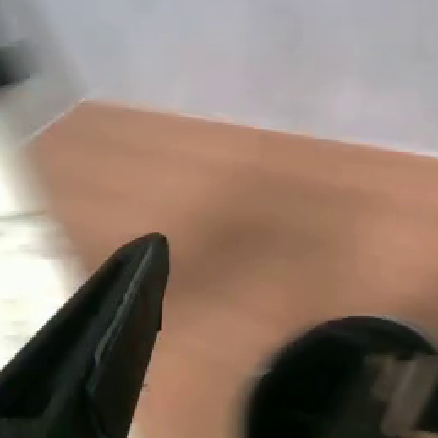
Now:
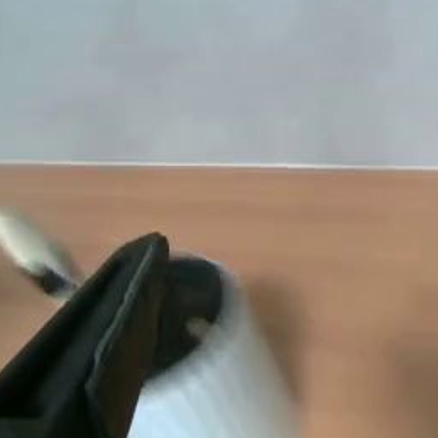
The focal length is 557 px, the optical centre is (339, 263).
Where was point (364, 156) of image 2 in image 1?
out of view
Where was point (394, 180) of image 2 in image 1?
out of view
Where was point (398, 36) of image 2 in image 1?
out of view
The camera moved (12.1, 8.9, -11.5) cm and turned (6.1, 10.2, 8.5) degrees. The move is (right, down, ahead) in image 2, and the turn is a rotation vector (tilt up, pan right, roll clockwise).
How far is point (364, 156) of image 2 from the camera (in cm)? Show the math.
Same point in image 1: out of view, so can't triangulate
Depth by eye ≈ 87.2 cm
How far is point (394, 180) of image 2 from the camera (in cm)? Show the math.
Same point in image 1: out of view, so can't triangulate
Depth by eye ≈ 85.1 cm
